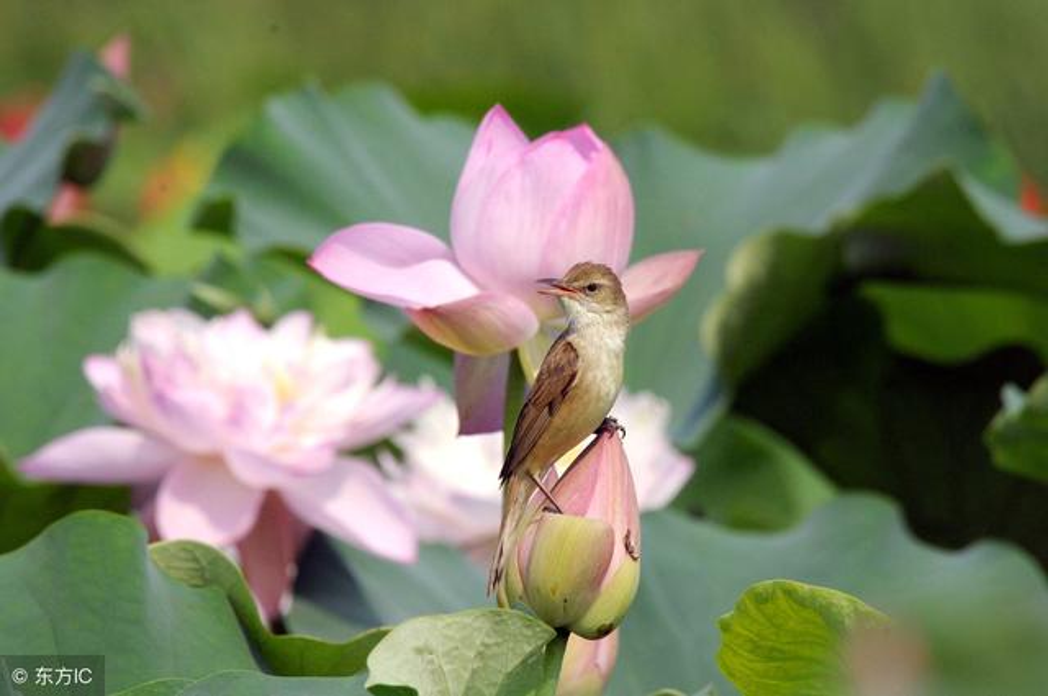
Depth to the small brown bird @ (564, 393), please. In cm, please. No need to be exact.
Approx. 132 centimetres
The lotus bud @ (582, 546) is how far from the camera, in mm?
Approx. 1295 millimetres
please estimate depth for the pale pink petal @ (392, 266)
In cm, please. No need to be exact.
Approx. 140 centimetres
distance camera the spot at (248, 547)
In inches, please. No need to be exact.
Approx. 73 inches
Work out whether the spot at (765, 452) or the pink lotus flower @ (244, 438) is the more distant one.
The spot at (765, 452)
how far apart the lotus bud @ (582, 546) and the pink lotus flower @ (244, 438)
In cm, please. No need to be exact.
Approx. 57 centimetres
